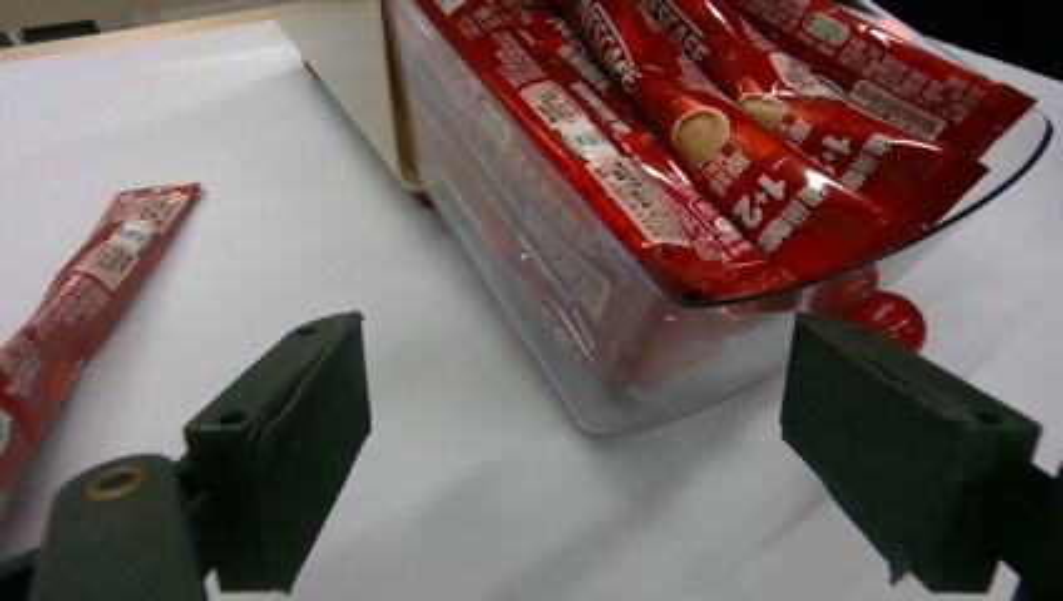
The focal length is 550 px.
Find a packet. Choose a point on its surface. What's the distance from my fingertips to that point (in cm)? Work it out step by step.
Where the fingertips would meet: pixel (577, 336), depth: about 11.4 cm
Packet: pixel (46, 354), depth: about 12.8 cm
Ahead = object depth - fingertip depth = 12.8 - 11.4 = 1.4 cm
Right of the fingertips: about -12.5 cm
Down from the fingertips: about 0.5 cm
Total distance = sqrt(ahead^2 + right^2 + down^2) = sqrt(1.4^2 + (-12.5)^2 + 0.5^2) = 12.6 cm
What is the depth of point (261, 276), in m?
0.171
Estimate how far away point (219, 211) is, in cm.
19.3
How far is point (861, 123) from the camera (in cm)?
13.3
